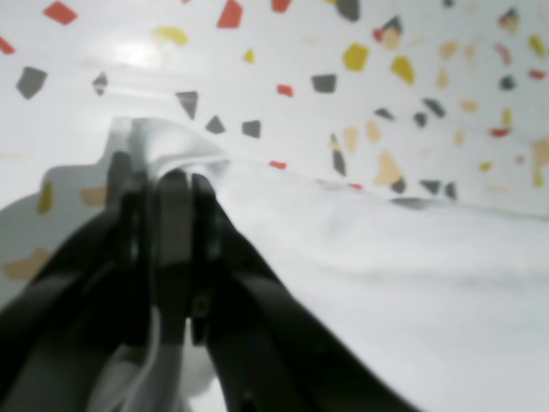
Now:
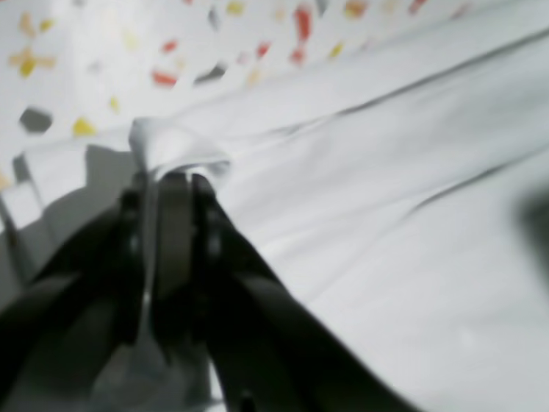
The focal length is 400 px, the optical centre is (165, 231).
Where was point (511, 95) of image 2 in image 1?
out of view
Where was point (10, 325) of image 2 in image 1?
on the gripper
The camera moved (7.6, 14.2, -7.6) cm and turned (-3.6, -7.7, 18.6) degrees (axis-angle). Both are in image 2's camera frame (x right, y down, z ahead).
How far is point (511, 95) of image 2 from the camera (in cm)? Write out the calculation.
Match in image 1: out of view, so can't triangulate
Estimated depth ≈ 21.5 cm
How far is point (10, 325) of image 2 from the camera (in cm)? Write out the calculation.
Match in image 1: it moves with the camera, so can't triangulate
Estimated depth ≈ 6.6 cm
